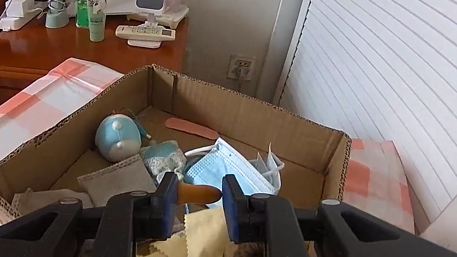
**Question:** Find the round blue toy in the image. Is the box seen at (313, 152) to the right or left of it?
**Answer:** Right

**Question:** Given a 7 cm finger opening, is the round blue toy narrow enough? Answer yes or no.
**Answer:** Yes

